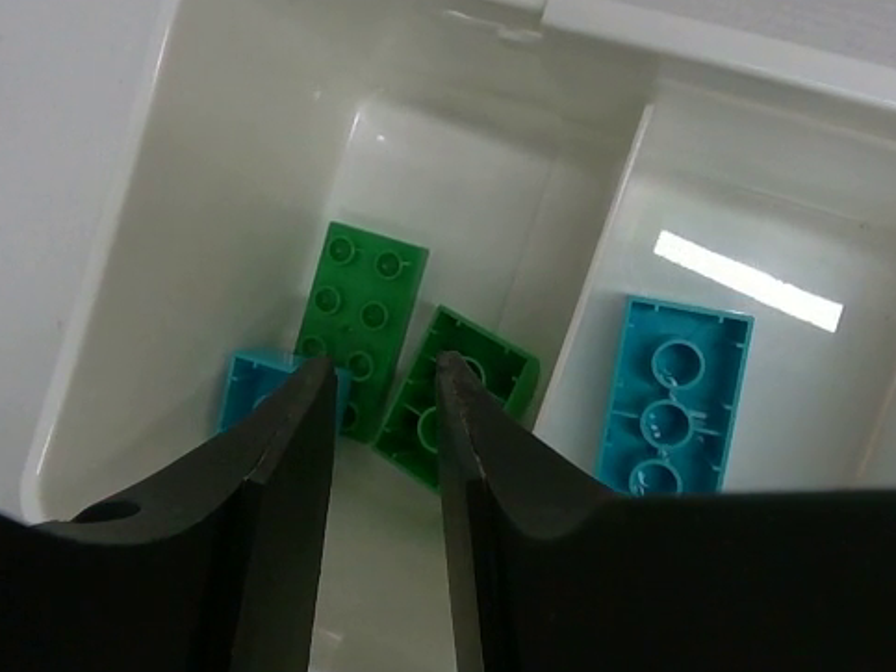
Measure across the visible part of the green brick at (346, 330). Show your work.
Physical size ≈ 3.3 cm
Edge pixels: (304, 318), (402, 346)
Size in pixels = √((402 - 304)² + (346 - 318)²) = 102 px
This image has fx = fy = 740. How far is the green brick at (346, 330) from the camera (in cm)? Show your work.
Depth = focal length · physical size / size in pixels = 740 · 3.3 / 102 = 23.9 cm
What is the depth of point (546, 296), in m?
0.221
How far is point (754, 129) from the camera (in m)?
0.151
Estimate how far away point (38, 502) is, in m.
0.162
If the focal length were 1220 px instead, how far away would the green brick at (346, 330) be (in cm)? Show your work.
Depth = focal length · physical size / size in pixels = 1220 · 3.3 / 102 = 39.5 cm
